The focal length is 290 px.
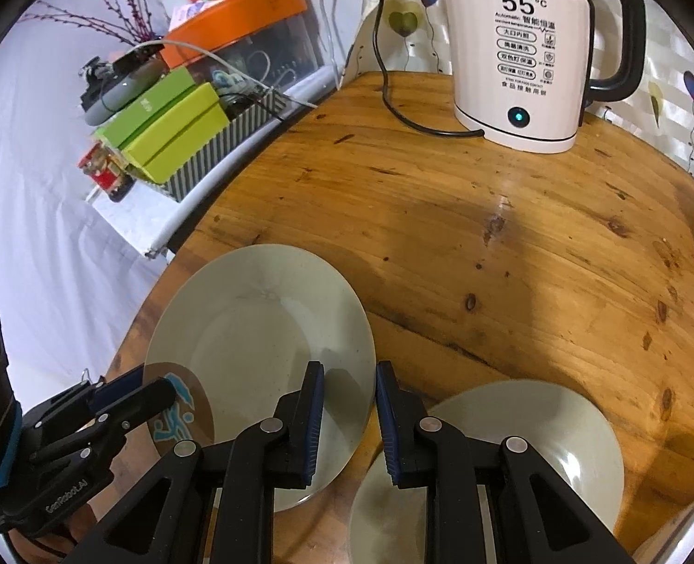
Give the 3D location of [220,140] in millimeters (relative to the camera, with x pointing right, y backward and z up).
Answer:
(-171, -326, 194)

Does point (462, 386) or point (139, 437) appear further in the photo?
point (139, 437)

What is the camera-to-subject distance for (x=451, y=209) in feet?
0.65

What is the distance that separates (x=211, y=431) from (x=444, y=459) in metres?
0.14

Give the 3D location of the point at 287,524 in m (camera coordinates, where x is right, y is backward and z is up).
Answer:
(-0.035, -0.120, -0.142)

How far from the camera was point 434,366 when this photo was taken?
148mm

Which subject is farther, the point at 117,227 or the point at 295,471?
the point at 117,227

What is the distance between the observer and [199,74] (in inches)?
11.92

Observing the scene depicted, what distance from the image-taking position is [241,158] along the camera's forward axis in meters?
0.37

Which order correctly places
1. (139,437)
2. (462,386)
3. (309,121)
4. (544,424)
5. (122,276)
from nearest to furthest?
1. (544,424)
2. (462,386)
3. (139,437)
4. (309,121)
5. (122,276)

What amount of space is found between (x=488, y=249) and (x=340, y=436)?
14.7 centimetres

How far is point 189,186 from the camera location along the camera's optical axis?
1.060 feet

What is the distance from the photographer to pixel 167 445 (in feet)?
0.40

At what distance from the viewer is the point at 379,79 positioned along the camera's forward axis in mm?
357

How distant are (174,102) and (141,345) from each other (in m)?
0.33

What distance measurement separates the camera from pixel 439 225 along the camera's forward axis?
193mm

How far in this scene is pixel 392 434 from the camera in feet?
0.24

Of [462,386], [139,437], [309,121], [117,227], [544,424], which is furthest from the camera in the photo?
[117,227]

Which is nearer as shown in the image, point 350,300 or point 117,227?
point 350,300

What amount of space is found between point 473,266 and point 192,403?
0.20 metres

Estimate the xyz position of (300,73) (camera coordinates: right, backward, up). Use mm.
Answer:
(-86, -433, 399)

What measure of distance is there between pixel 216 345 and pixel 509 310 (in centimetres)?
18.1

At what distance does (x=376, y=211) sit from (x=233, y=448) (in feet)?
0.62
